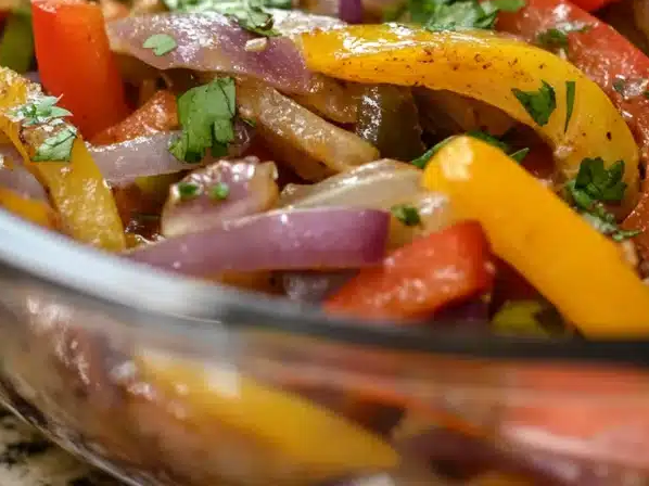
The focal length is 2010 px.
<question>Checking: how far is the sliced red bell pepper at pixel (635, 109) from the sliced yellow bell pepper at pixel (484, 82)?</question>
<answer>Best guess: 2.8 cm.</answer>
